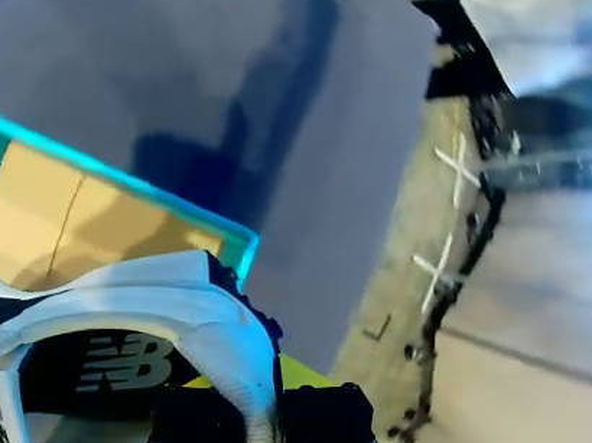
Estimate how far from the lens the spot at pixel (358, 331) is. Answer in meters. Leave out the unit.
1.354

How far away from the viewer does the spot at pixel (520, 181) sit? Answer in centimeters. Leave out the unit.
146.8

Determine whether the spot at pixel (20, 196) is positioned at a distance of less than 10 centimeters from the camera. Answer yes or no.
no

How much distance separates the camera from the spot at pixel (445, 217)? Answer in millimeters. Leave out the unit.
1580

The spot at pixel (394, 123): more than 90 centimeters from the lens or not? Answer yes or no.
no

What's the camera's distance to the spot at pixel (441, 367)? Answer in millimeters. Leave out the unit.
1379

